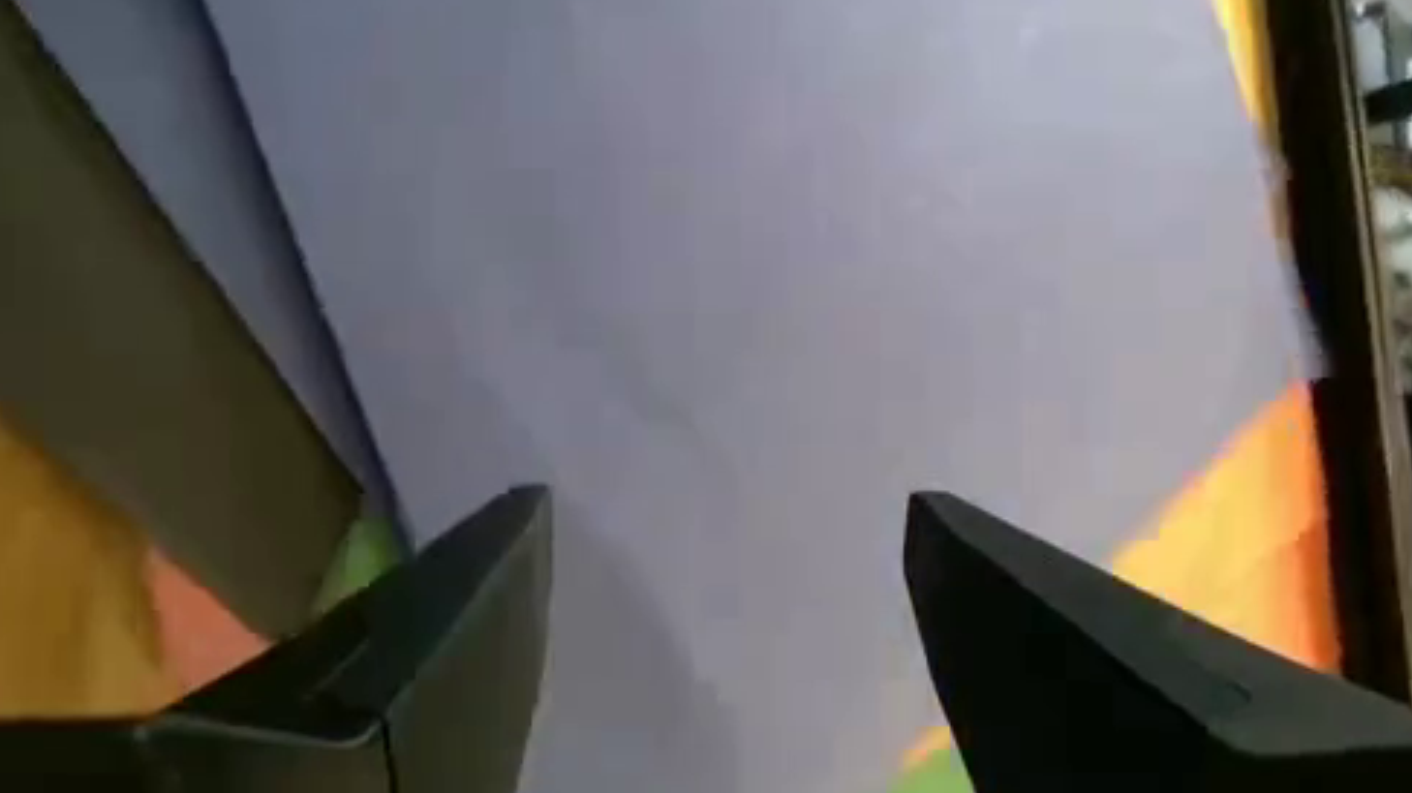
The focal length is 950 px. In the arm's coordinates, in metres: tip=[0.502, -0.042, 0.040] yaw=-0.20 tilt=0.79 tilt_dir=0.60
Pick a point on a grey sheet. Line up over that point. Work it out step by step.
Grey sheet: pixel (753, 123)
Spot straight below the gripper: (533, 531)
Offset right in the picture ~ 0.049 m
Offset up in the picture ~ 0.082 m
Picture right, in the arm's axes = (cos(yaw), sin(yaw)) = (cos(-0.20), sin(-0.20)) = (0.980, -0.199)
Picture up, in the arm's axes = (-sin(yaw), cos(yaw)) = (0.199, 0.980)
Move = offset right * picture right + offset up * picture up = 0.049 * (0.980, -0.199) + 0.082 * (0.199, 0.980) = (0.064, 0.071) m
New position = tip + move = (0.502, -0.042) + (0.064, 0.071) = (0.566, 0.029) m
Distance to move = sqrt(0.064**2 + 0.071**2) = 0.096 m
Already lined up (within 0.02 m)? 0.096 >= 0.02, so no
